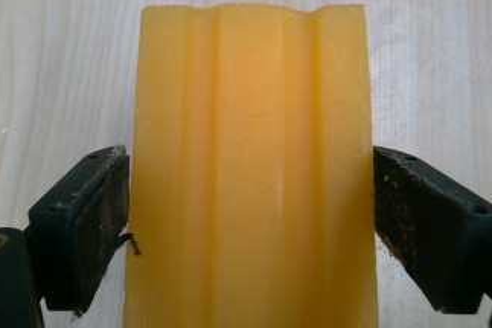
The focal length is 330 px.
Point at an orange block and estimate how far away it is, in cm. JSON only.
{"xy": [253, 168], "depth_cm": 9.6}
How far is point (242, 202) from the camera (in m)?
0.095
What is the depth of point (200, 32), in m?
0.104
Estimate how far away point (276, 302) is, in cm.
9.2
